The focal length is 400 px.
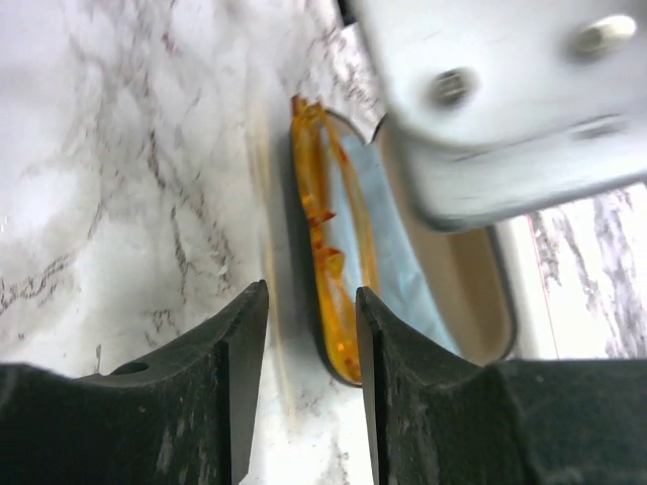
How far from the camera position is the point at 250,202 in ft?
0.716

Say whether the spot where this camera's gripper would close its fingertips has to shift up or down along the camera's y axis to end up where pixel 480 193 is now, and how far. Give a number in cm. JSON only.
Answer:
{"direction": "up", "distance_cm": 2.8}

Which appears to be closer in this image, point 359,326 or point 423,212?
point 423,212

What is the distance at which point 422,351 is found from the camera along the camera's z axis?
0.278 feet

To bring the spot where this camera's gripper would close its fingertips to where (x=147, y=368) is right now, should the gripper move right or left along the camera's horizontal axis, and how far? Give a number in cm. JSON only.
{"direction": "left", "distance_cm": 2.9}

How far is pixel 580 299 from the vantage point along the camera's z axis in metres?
0.379

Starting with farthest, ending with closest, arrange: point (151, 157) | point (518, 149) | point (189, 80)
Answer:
point (189, 80)
point (151, 157)
point (518, 149)

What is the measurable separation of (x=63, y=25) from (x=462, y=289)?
0.240 m

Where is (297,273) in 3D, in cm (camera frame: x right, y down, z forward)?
(-1.6, 1.6, 22.3)

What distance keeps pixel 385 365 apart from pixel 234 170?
16.5 cm

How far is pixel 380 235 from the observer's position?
0.727 feet

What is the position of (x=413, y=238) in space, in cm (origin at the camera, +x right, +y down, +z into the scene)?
(5.1, -0.4, 23.0)

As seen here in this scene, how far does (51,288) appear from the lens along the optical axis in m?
0.161

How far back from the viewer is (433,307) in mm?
216

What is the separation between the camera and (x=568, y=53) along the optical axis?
0.181ft

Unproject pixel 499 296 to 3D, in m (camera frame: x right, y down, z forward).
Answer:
(0.087, 0.026, 0.198)

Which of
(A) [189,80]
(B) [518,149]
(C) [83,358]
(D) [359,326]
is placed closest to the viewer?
(B) [518,149]

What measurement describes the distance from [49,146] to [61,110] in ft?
0.061

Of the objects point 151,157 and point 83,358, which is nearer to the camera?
point 83,358

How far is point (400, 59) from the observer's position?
0.060 metres

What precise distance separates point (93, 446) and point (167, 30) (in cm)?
23.0

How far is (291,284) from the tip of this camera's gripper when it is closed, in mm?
72

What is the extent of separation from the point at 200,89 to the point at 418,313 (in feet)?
0.563

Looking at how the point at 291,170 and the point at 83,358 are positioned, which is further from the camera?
the point at 291,170

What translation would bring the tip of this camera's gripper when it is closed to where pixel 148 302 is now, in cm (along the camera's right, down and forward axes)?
(-7.5, 0.7, 3.0)

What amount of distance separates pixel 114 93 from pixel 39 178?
0.056 m

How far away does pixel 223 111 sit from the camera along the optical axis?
0.223m
